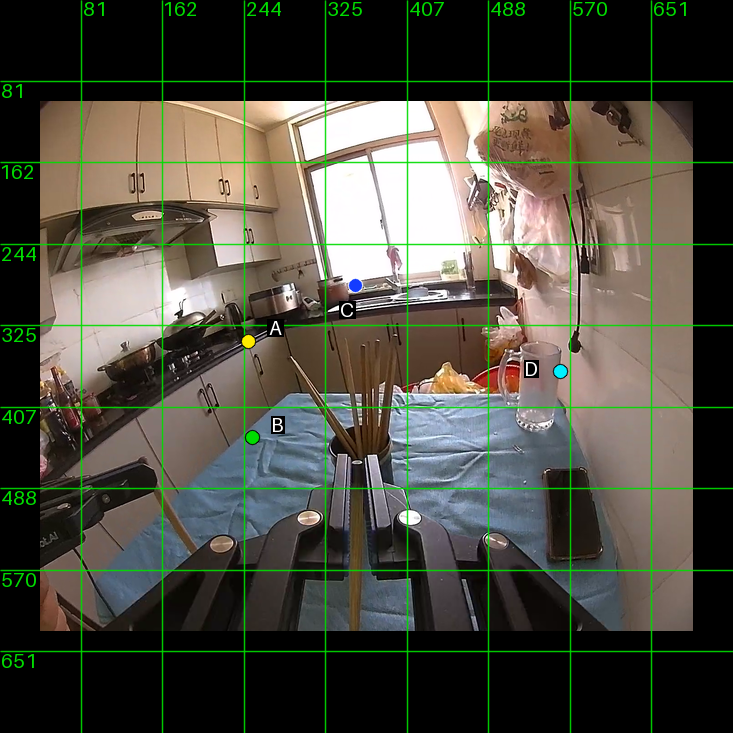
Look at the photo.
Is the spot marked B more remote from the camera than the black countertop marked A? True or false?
False.
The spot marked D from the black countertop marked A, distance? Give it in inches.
About 58.4 inches.
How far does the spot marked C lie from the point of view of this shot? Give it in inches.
About 88.6 inches.
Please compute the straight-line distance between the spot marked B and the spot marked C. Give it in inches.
About 73.4 inches.
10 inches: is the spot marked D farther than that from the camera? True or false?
True.
